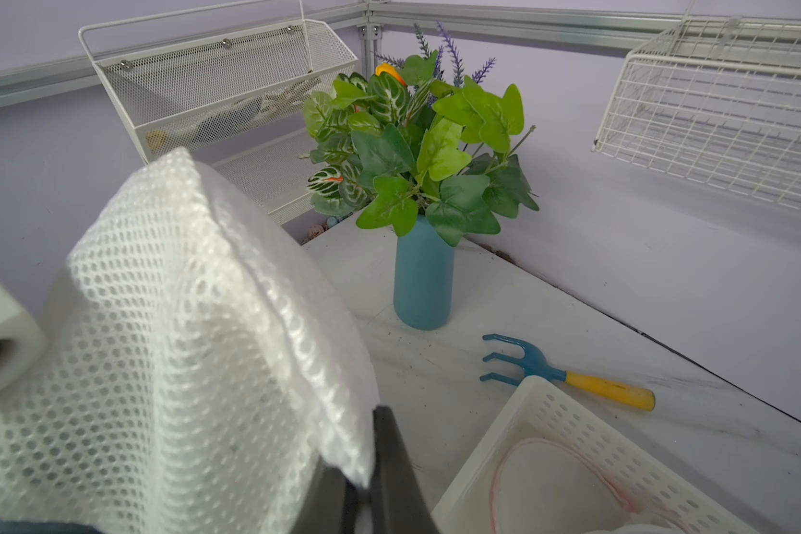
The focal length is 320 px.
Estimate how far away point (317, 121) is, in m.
0.342
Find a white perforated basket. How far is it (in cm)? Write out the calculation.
Pixel: (194, 89)
Opposite edges: (206, 7), (240, 132)
Apparent span = √((240 - 206)² + (132 - 7)²) = 130 px
Physical span ≈ 19.0 cm
Depth = focal length · physical span / apparent span = 320 · 19.0 / 130 = 46.8 cm
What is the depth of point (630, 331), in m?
0.511
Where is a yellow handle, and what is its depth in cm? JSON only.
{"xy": [639, 397], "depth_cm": 41.9}
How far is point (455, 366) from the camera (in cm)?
49.5
